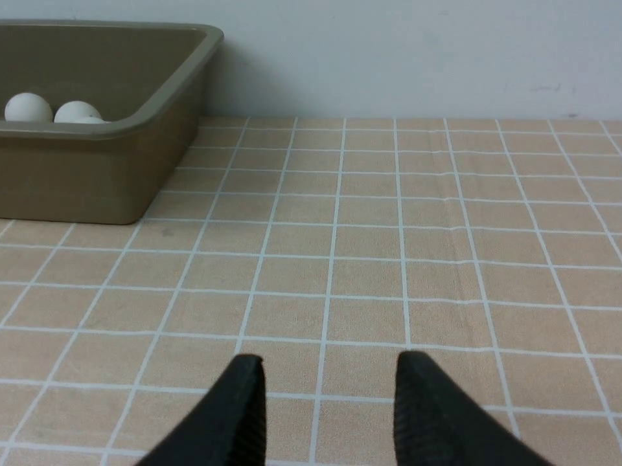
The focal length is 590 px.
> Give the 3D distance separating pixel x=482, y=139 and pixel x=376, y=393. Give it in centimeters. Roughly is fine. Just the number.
32
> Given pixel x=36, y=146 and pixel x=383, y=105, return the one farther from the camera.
pixel x=383, y=105
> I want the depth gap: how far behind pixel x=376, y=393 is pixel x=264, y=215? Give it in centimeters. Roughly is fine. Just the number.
14
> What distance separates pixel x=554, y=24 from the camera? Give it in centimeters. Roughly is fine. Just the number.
53
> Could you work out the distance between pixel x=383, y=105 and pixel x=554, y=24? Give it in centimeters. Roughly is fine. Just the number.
17
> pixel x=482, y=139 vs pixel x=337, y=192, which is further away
pixel x=482, y=139
